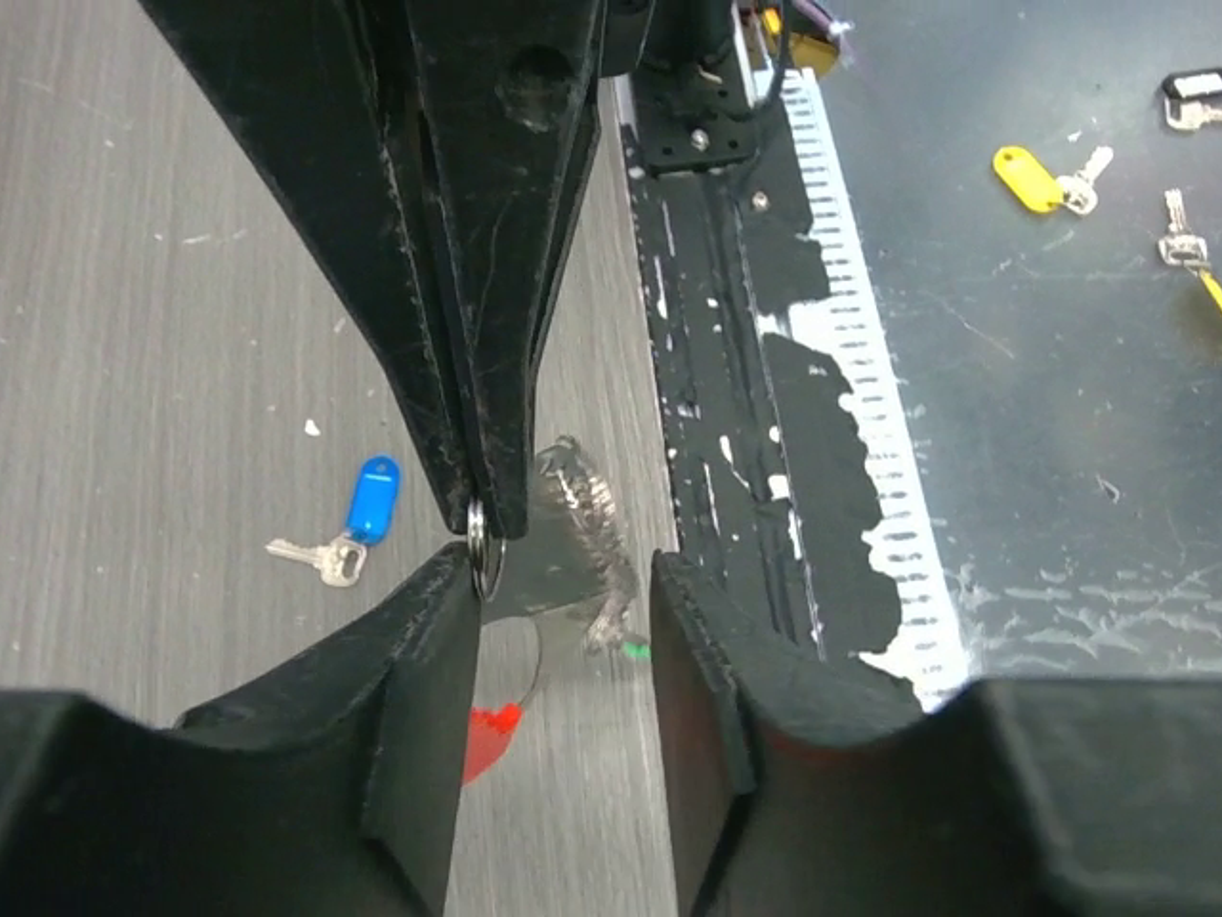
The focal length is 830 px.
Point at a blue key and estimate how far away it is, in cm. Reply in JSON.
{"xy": [375, 497], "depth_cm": 43.4}
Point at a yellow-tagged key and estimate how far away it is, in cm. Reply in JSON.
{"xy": [1022, 172], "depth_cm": 48.3}
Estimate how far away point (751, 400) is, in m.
0.446
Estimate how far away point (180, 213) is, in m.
0.510
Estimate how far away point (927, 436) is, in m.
0.433
